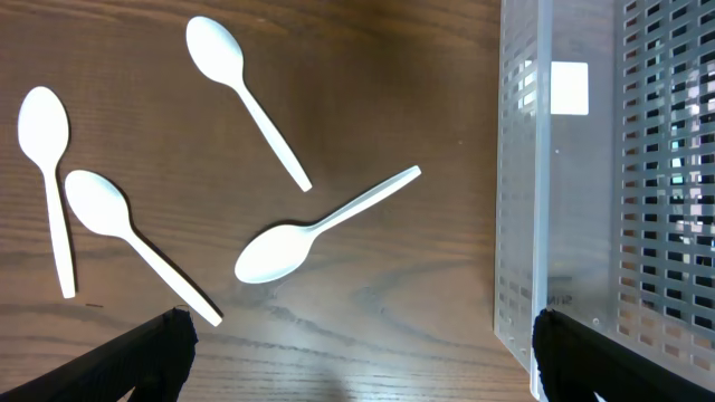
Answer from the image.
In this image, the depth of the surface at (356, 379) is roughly 30 cm.
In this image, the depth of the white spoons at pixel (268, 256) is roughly 29 cm.
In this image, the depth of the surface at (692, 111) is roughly 25 cm.
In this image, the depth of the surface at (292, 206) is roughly 30 cm.
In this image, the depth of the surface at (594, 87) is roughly 31 cm.
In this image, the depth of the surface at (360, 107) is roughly 30 cm.
